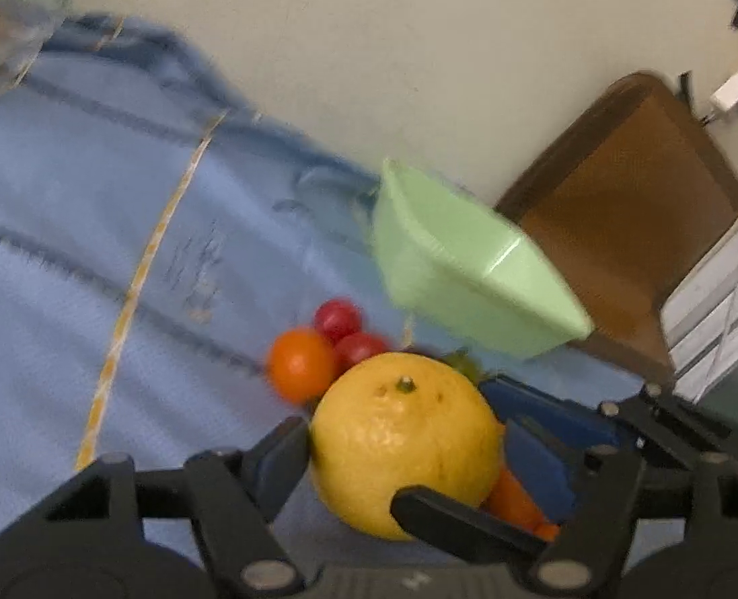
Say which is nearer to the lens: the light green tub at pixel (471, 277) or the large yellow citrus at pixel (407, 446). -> the large yellow citrus
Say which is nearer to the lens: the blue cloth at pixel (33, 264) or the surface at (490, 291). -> the blue cloth at pixel (33, 264)
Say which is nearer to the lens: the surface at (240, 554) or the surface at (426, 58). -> the surface at (240, 554)
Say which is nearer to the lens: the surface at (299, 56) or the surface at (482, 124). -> the surface at (299, 56)
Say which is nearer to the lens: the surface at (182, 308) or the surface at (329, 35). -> the surface at (182, 308)
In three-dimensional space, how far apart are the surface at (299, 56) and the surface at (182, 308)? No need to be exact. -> 264 mm
